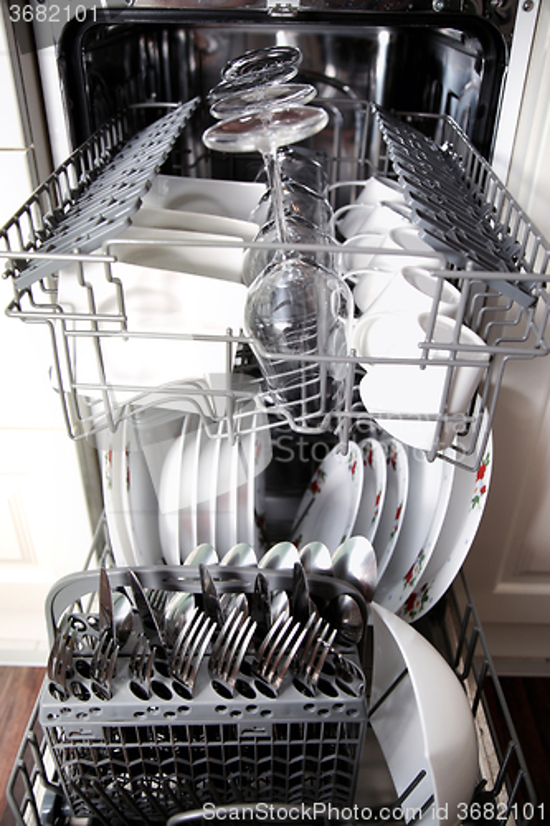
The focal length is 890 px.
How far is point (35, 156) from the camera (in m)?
0.854
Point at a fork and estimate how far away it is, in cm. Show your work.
Location: (190, 650)
Endpoints: (180, 684), (202, 612)
Size in the image = √((202 - 180)² + (684 - 612)²) = 75 px
True size ≈ 5.9 cm
Depth = focal length · true size / size in the image = 890 · 5.9 / 75 = 70.0 cm
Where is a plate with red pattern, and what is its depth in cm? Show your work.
Location: (453, 534)
Endpoints: (412, 621), (486, 412)
Size in the image = √((486 - 412)² + (621 - 412)²) = 222 px
True size ≈ 22.7 cm
Depth = focal length · true size / size in the image = 890 · 22.7 / 222 = 91.0 cm
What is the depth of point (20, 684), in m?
1.210
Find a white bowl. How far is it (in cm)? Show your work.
Location: (180, 251)
Endpoints: (109, 242), (241, 260)
Size in the image = √((241 - 109)² + (260 - 242)²) = 133 px
True size ≈ 11.4 cm
Depth = focal length · true size / size in the image = 890 · 11.4 / 133 = 76.3 cm
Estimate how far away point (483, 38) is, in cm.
84.3
